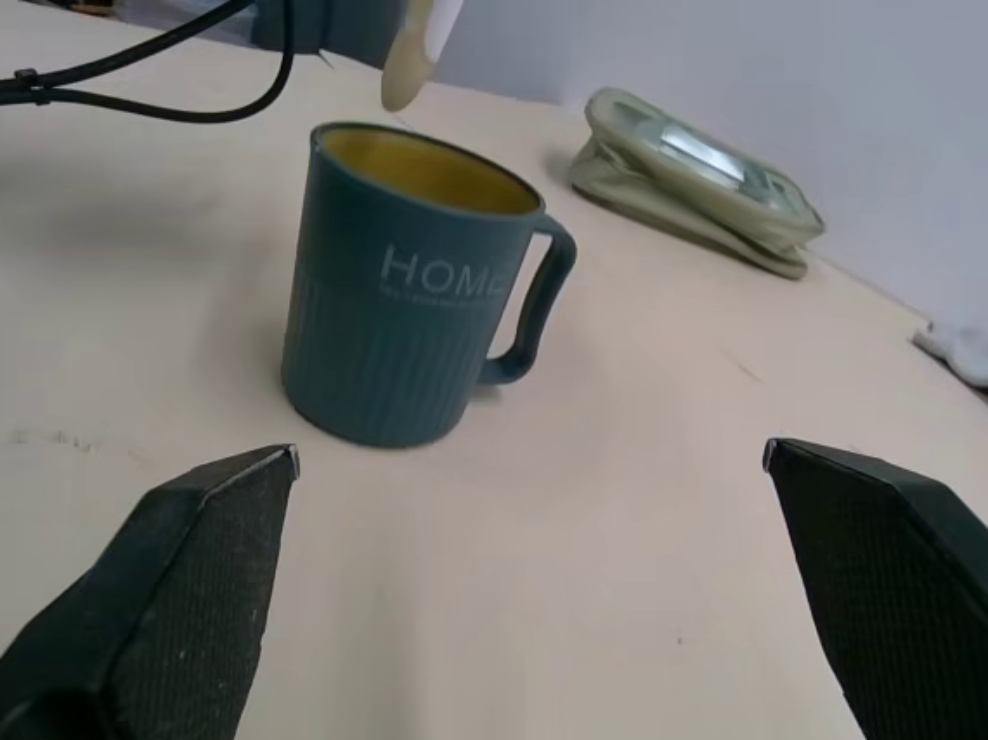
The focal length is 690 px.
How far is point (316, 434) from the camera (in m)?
0.25
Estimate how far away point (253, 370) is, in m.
0.27
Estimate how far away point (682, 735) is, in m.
0.19
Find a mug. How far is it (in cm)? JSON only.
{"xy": [416, 286], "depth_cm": 21.0}
